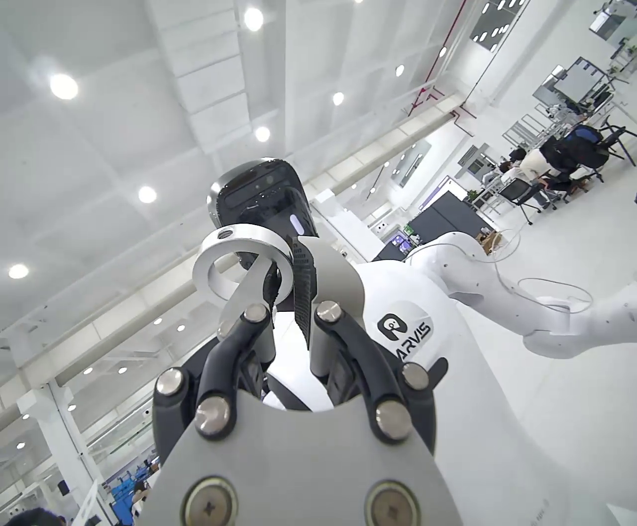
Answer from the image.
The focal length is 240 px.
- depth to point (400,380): 0.2 feet
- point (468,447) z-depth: 0.9 feet
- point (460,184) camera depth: 19.0 feet
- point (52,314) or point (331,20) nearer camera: point (331,20)
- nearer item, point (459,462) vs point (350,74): point (459,462)
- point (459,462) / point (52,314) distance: 16.2 feet
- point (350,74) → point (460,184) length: 13.0 feet
